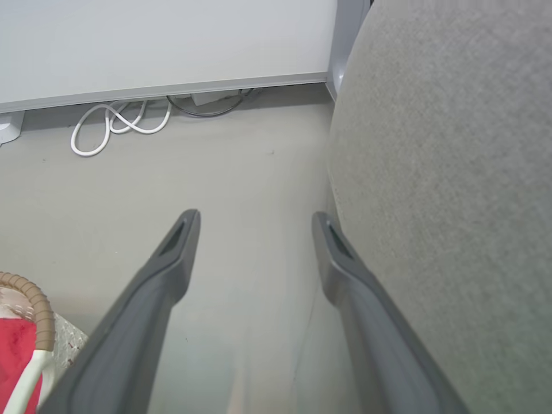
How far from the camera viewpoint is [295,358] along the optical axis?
0.316 metres

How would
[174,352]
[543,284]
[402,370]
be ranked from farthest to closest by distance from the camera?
[174,352], [543,284], [402,370]

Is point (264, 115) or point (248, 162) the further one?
point (264, 115)

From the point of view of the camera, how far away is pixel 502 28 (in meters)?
0.108

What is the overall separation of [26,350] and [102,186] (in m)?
0.312

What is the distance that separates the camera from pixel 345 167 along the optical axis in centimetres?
25.5

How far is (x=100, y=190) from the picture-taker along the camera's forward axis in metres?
0.459

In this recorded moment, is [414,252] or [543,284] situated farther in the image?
[414,252]

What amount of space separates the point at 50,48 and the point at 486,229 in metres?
0.609

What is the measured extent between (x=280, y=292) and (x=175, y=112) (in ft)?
1.449

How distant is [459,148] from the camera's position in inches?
4.68

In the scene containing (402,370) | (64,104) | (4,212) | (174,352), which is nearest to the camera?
(402,370)

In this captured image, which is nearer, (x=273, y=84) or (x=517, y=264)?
(x=517, y=264)

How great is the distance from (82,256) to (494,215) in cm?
46.1

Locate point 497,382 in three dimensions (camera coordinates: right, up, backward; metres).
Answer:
(0.076, -0.060, -0.097)

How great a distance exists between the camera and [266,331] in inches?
13.07

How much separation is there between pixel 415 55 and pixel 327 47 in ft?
1.287

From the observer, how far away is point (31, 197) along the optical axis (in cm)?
44.9

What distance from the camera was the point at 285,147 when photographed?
0.523 meters

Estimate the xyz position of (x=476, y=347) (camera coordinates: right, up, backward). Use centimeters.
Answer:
(7.5, -5.3, -10.7)

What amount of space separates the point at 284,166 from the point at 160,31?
0.297 meters

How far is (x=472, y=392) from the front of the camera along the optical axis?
0.355 ft

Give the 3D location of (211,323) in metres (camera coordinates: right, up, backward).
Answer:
(-0.078, -0.141, -0.336)
